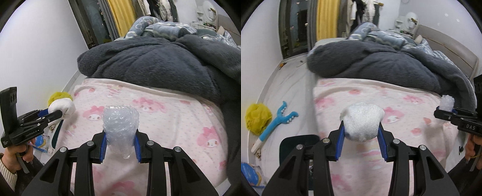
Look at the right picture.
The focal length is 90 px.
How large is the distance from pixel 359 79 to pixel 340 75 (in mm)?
59

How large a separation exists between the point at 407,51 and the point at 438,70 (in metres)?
0.190

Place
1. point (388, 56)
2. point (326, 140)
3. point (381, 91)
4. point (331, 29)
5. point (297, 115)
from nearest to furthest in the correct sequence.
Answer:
1. point (326, 140)
2. point (381, 91)
3. point (388, 56)
4. point (297, 115)
5. point (331, 29)

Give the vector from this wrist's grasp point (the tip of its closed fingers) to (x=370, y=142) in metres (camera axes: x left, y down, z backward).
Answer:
(-0.018, 0.040, -0.024)

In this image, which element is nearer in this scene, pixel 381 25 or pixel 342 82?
pixel 342 82

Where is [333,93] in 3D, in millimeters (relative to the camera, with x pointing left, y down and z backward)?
(74, -18, -241)

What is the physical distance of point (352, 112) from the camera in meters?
0.109

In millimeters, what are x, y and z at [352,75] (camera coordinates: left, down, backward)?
(27, -76, -274)

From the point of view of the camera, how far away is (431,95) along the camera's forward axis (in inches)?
11.77

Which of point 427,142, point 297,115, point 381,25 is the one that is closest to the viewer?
point 427,142

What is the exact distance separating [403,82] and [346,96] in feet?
0.639

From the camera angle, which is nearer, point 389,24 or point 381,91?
point 381,91

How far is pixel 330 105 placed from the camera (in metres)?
0.217

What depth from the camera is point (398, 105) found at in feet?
0.759

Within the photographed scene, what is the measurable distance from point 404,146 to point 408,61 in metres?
0.342

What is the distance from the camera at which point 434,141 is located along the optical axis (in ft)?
0.499

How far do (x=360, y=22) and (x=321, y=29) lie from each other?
2.514ft

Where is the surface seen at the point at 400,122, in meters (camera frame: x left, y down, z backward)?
(-0.088, 0.049, -0.188)

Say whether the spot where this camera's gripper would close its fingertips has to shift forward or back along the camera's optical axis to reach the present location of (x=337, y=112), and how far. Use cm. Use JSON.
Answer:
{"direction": "forward", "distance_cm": 7.0}

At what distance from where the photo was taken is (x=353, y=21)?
48.97 inches

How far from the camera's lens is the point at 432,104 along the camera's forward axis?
25.0 centimetres

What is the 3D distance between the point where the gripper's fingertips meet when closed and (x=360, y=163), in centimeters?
7.2

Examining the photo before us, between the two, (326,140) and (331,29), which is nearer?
(326,140)

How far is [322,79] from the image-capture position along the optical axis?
0.286 meters

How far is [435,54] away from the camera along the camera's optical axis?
948 millimetres

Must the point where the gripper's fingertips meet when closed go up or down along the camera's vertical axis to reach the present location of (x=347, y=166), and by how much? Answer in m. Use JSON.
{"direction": "down", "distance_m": 0.079}

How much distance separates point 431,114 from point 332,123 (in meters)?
0.274
